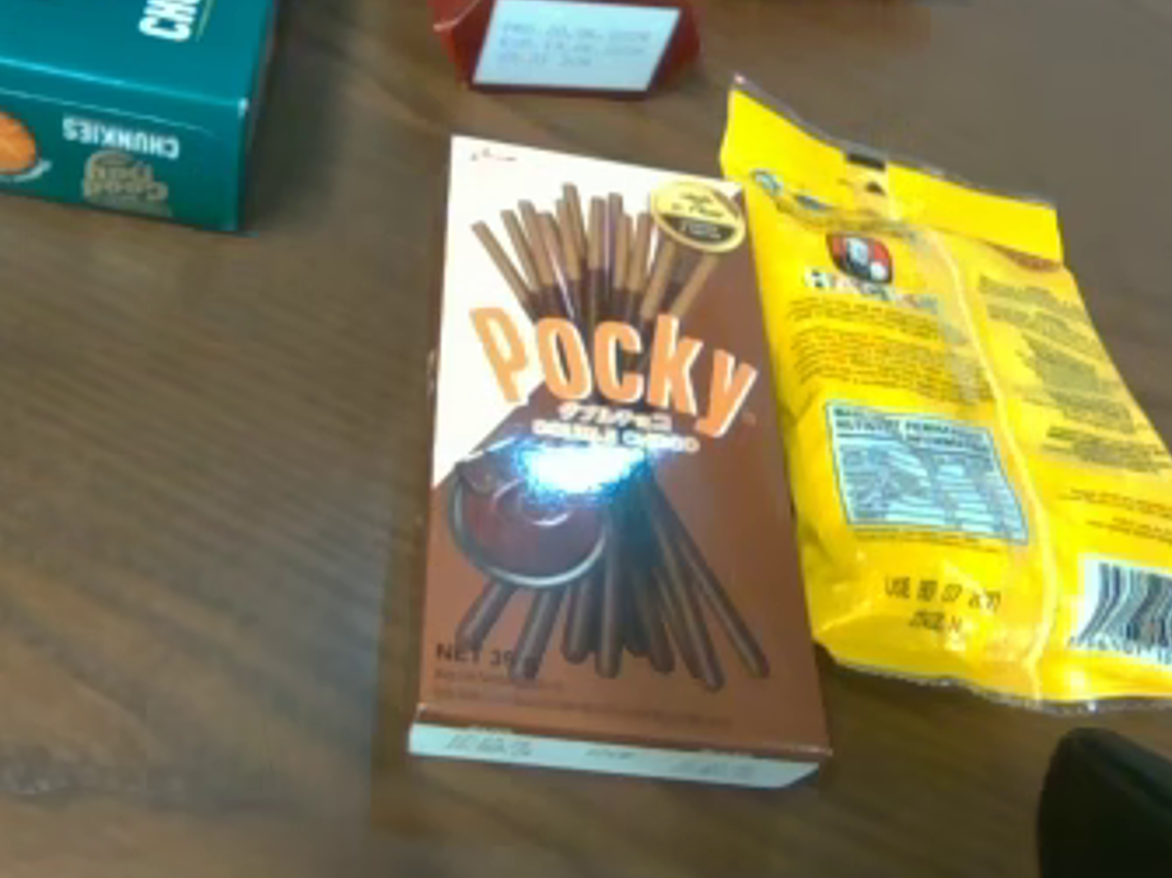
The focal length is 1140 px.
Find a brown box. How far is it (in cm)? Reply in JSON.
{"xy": [617, 659], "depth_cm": 20.7}
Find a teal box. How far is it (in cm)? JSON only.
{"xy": [68, 40], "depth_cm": 23.9}
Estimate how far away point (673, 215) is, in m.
0.28
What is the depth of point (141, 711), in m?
0.20
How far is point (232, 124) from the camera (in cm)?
24.2
